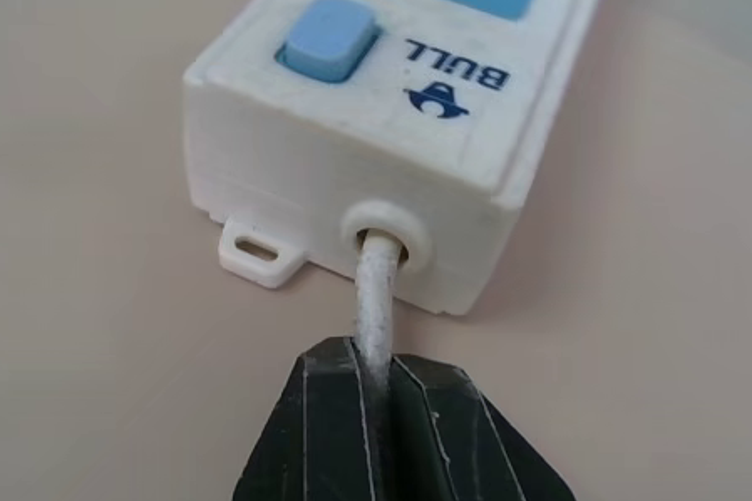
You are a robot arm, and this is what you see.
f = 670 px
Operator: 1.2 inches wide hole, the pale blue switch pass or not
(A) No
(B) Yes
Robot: B
